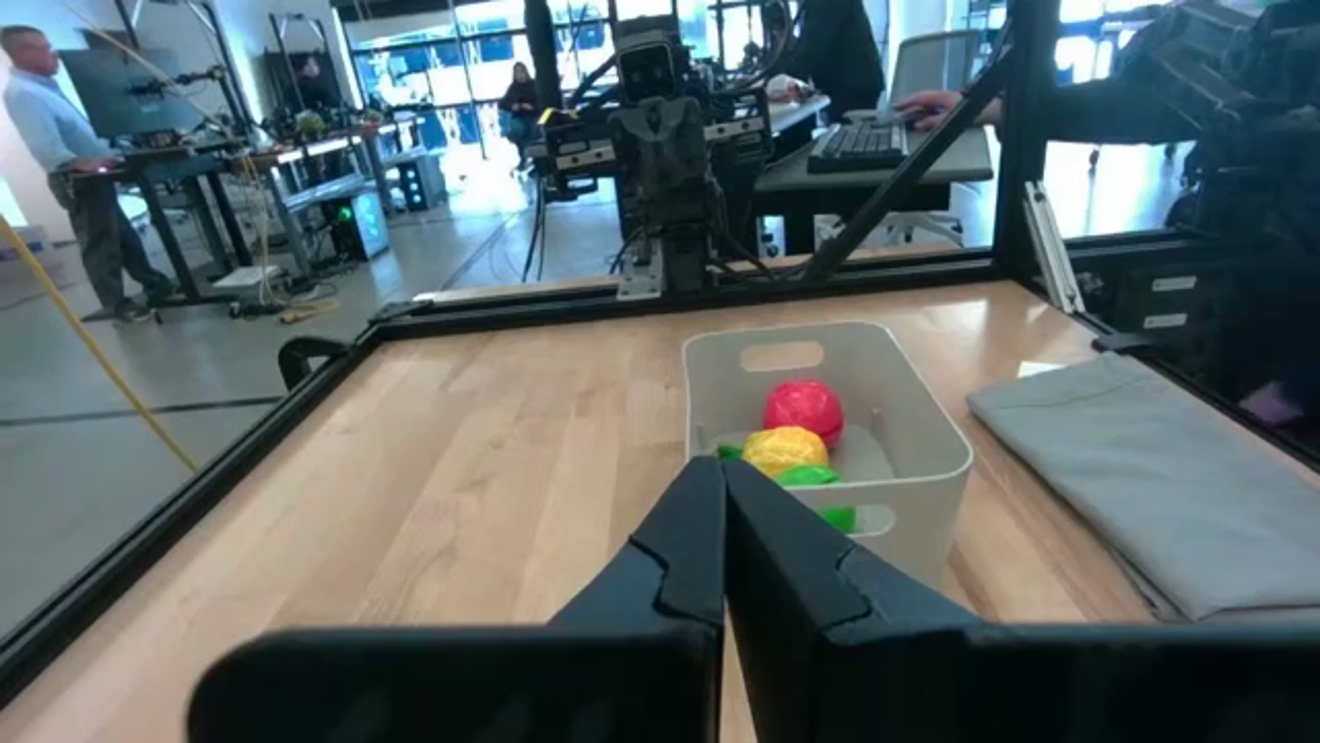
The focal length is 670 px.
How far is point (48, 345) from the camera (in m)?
3.752
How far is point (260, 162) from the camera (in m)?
3.750
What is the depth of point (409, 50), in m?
4.412
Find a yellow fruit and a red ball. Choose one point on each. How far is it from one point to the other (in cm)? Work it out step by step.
Yellow fruit: pixel (780, 446), depth ≈ 40.7 cm
Red ball: pixel (805, 403), depth ≈ 44.6 cm
Offset in the image plane ≈ 3.4 cm
Depth offset = 44.6 - 40.7 = 3.9 cm
Straight-line distance = √(offset in the image plane² + depth offset²) = √(3.4² + 3.9²) = 5.2 cm
